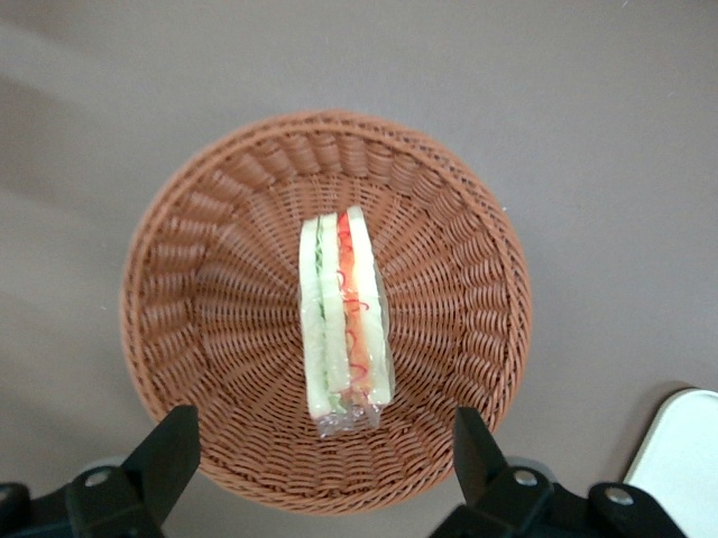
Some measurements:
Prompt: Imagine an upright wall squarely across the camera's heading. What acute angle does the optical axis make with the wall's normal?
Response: 85 degrees

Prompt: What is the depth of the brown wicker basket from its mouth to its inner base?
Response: 0.047 metres

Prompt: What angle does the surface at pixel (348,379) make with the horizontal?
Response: 36 degrees

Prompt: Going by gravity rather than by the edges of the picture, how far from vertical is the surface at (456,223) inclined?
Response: 24 degrees

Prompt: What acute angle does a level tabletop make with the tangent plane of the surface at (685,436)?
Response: 0 degrees

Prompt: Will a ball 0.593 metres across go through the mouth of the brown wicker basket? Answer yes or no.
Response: No

